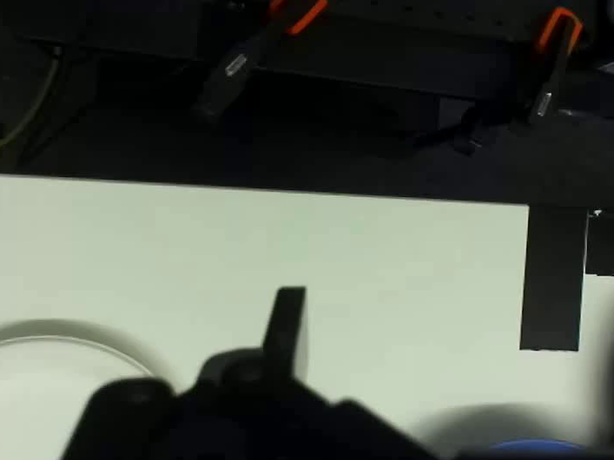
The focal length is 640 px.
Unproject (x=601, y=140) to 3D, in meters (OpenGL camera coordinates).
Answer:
(0.623, 0.190, -1.308)

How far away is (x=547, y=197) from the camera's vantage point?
128.8 cm

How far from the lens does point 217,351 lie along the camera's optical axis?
427 mm

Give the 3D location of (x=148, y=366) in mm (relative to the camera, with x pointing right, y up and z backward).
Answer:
(-102, -88, -419)

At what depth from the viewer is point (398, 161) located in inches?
48.32

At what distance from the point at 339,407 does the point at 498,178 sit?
4.061ft

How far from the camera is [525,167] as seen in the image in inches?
50.31

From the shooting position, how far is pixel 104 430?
0.332 feet

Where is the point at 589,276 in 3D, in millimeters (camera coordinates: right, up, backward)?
(218, -36, -477)

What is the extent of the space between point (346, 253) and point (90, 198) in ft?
0.560

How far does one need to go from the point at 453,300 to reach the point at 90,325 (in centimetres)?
24.6

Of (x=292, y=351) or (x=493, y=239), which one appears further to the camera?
(x=493, y=239)

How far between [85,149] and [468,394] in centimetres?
88.0

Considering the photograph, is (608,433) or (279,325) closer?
(279,325)

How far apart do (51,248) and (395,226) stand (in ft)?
0.740

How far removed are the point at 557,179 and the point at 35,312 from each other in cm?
113.0

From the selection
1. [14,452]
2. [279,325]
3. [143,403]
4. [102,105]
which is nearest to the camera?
[143,403]

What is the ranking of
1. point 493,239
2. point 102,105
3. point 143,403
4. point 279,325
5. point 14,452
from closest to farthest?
point 143,403
point 279,325
point 14,452
point 493,239
point 102,105

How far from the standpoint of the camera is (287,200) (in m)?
0.437

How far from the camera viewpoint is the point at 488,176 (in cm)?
126.3

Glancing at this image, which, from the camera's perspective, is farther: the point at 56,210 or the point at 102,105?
the point at 102,105

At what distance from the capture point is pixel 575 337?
0.473 m

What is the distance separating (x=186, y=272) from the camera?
424 mm
